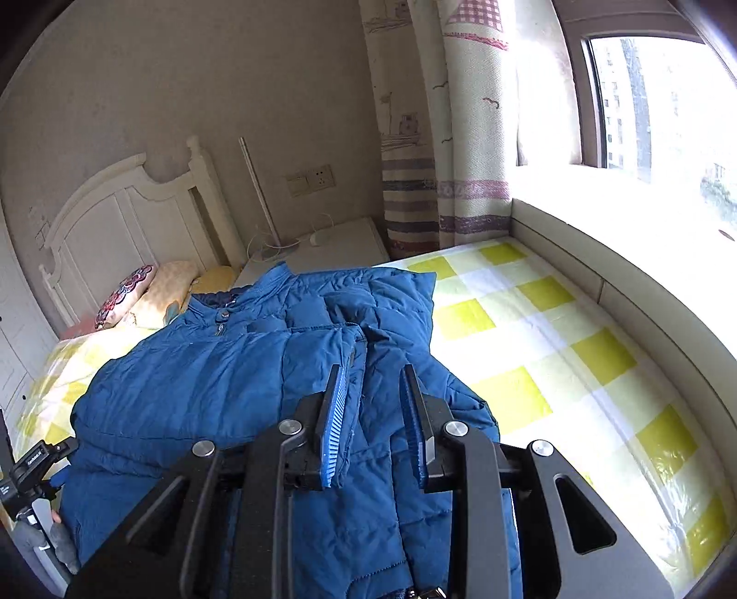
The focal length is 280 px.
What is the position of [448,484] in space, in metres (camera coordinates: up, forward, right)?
(-0.047, 0.062, 0.020)

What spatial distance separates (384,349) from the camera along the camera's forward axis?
228mm

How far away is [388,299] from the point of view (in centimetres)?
27.8

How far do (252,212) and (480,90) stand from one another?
0.98 metres

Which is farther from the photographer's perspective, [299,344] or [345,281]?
[345,281]

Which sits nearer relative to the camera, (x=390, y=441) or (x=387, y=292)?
(x=390, y=441)

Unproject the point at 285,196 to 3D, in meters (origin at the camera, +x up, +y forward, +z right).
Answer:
(0.422, 1.022, -0.334)

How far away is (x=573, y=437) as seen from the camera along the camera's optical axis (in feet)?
0.52

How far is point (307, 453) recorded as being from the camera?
0.229 feet

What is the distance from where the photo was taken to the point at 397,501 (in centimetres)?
14.1

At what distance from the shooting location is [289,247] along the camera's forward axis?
3.352ft

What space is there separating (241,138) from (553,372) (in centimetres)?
110.6

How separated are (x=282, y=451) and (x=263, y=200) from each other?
3.435 feet

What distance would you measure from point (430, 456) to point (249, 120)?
3.795ft

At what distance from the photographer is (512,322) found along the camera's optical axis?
274 millimetres

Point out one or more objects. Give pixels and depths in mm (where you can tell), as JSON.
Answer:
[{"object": "yellow-and-white checked bed", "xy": [544, 350], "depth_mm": 233}, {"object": "white headboard", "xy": [128, 221]}, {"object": "window ledge", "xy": [622, 258]}, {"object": "curtain", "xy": [437, 137], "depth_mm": 379}, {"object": "white nightstand", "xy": [341, 248], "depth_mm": 894}, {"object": "blue quilted jacket", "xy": [220, 382], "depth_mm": 211}]

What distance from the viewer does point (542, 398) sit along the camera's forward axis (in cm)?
19.4

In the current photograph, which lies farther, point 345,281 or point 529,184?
point 529,184
